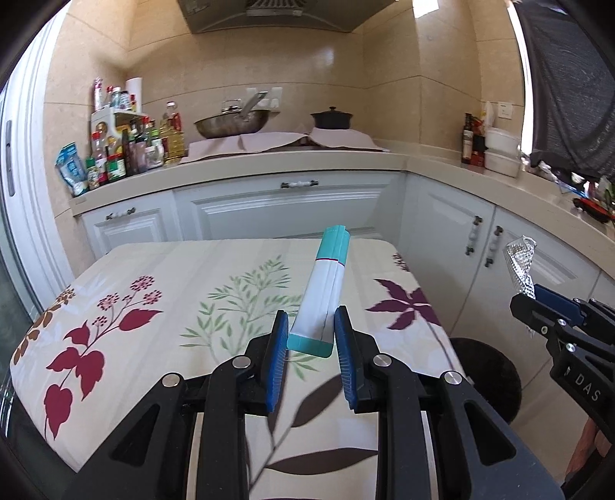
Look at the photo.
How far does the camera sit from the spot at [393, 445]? 4.0 cm from the camera.
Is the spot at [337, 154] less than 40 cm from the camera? nope
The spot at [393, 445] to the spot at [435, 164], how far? They're about 76.6 cm apart.
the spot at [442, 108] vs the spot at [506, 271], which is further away It's the spot at [442, 108].
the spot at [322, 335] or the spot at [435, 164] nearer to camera The spot at [322, 335], by the look of it.
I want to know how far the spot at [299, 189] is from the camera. The spot at [299, 189] sits about 71.8 cm away.
